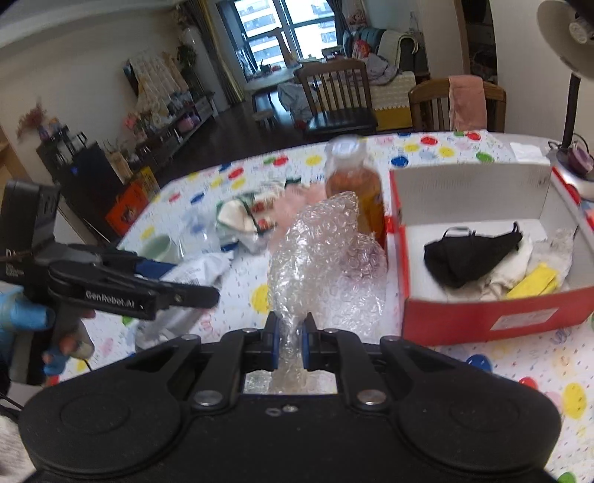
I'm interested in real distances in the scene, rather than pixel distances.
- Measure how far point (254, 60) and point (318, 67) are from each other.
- That's roughly 3.38 m.
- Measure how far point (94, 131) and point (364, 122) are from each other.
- That's roughly 2.68 m.
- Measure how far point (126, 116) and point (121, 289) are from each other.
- That's roughly 3.55 m.
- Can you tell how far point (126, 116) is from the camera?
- I'd say 2.61 m.
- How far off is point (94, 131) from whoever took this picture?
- Around 2.18 m.
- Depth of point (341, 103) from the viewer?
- 1.72 m from the camera.
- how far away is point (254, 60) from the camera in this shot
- 3.98 m or so.
